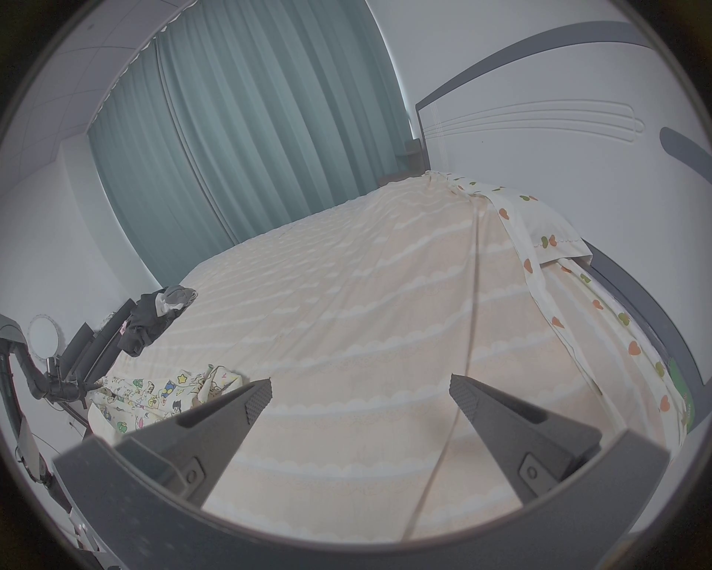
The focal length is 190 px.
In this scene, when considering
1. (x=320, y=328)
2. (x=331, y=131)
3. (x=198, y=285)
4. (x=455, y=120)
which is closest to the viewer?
(x=320, y=328)

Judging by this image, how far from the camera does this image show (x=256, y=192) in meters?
1.405

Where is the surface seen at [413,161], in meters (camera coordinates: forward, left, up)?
(1.147, -0.398, 0.846)

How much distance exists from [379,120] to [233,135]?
1137mm

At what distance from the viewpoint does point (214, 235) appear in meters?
1.607

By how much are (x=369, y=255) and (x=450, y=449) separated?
34.6 centimetres

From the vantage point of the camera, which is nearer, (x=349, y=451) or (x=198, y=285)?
(x=349, y=451)

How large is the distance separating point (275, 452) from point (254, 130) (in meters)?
1.782

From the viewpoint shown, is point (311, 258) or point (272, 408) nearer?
point (272, 408)

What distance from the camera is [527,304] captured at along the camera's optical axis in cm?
21.9

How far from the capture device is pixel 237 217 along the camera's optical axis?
152.6 centimetres

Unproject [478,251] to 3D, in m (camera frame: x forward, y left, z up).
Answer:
(0.272, -0.196, 0.054)

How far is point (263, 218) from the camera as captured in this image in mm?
1542

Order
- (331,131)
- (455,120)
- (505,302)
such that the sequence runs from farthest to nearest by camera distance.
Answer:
(331,131) > (455,120) > (505,302)

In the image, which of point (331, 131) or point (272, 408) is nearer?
point (272, 408)

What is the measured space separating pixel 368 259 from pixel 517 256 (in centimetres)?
27.3

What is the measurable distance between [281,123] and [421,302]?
1.590 meters

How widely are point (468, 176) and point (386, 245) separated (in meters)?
0.597

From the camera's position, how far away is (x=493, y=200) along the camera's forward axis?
29.5cm

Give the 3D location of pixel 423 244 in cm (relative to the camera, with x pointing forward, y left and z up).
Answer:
(32.7, -12.2, 7.3)

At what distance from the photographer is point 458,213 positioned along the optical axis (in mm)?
326

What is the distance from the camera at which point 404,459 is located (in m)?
0.151

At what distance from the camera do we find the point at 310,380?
10.44 inches
